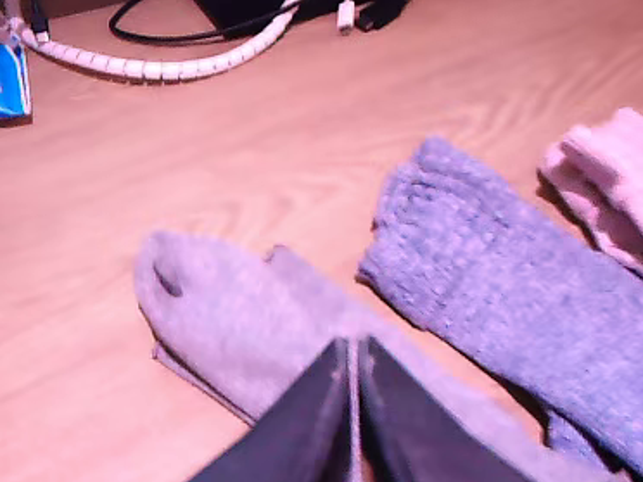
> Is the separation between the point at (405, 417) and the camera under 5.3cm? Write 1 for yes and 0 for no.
0
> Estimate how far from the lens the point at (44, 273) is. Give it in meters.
Around 0.41m.
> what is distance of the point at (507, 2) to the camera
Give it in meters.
That's 0.60m.
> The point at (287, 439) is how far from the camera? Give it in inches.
About 4in.
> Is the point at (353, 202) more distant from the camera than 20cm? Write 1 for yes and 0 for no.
1
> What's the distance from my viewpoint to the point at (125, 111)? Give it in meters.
Roughly 0.50m.
